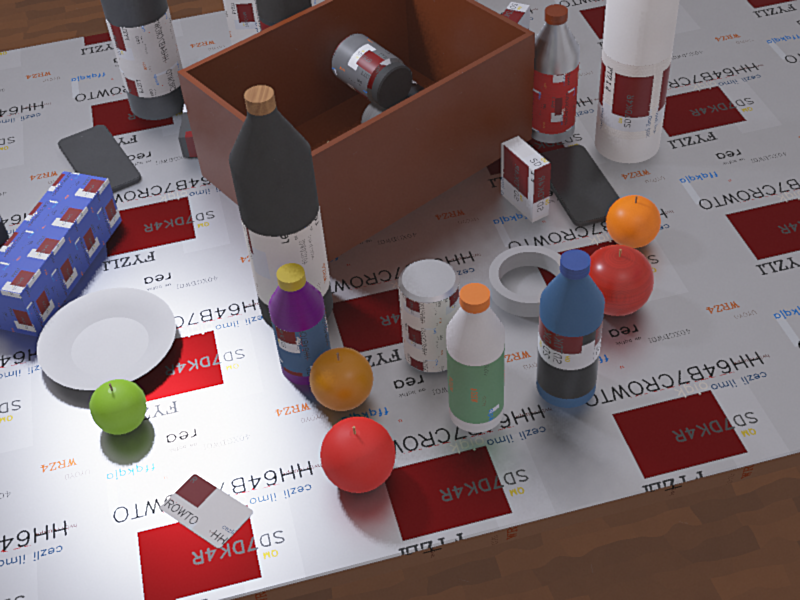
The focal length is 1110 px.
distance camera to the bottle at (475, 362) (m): 1.12
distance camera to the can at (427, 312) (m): 1.19
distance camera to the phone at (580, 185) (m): 1.46
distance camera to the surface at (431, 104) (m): 1.37
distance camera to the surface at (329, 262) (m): 1.40
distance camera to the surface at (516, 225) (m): 1.43
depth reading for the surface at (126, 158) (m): 1.56
